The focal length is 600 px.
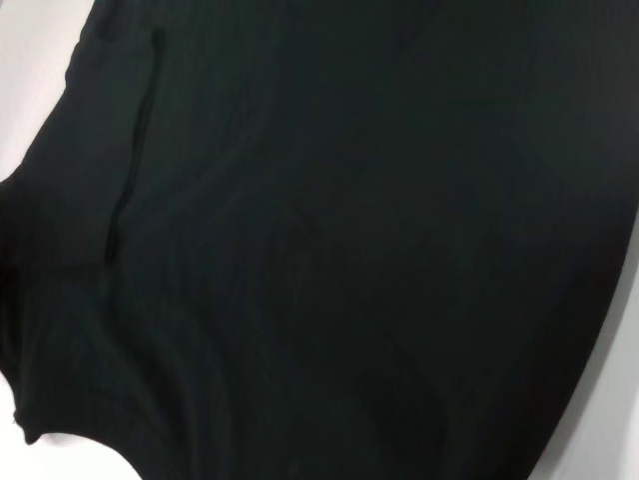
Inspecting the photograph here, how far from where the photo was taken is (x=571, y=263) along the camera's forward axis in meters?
0.222

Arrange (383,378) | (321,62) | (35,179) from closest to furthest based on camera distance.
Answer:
1. (383,378)
2. (321,62)
3. (35,179)

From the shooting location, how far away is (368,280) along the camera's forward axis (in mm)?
268

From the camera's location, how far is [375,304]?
0.263 m

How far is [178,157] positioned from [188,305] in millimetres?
105

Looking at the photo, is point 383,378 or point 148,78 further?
point 148,78

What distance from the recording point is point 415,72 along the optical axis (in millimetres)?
283

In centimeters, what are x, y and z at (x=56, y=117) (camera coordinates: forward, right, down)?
(51.3, -22.6, -10.5)

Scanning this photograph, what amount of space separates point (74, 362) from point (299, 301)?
7.48 inches

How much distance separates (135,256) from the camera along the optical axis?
0.385 metres

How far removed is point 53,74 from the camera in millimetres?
553

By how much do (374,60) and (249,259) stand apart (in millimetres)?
120

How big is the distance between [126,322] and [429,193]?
8.35 inches

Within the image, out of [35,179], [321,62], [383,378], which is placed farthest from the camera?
[35,179]

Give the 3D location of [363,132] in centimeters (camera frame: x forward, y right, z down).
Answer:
(29.3, 1.9, -5.3)

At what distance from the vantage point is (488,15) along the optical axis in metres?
0.266

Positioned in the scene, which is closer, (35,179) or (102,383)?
(102,383)

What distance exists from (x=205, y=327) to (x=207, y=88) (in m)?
0.159

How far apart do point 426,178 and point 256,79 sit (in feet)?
0.478

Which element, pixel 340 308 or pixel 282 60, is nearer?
pixel 340 308

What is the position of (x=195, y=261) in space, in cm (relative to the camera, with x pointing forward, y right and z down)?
(34.4, -7.4, 1.1)

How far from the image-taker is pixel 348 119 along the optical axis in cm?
30.2

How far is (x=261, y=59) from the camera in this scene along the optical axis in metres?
0.363
